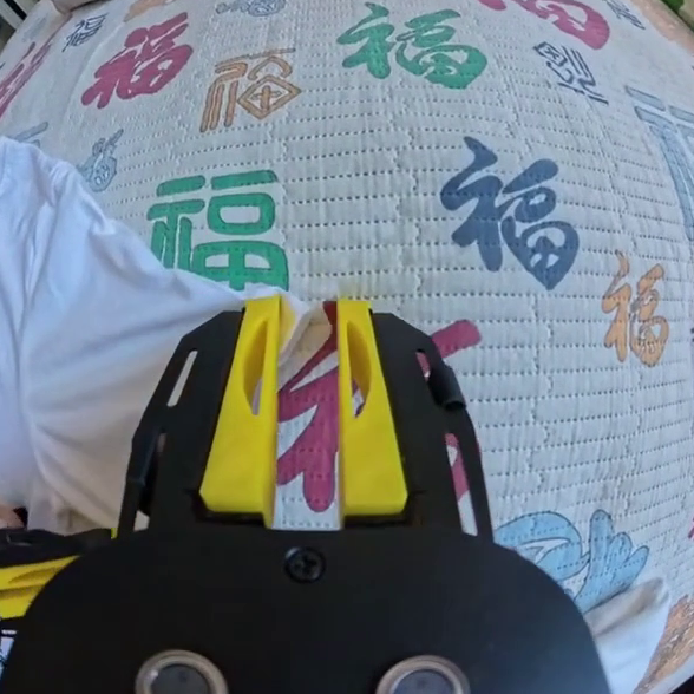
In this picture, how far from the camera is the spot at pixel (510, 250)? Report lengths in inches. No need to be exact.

7 inches

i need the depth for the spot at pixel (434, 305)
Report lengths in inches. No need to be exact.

7 inches

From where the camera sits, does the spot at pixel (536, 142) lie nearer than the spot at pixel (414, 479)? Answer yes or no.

No

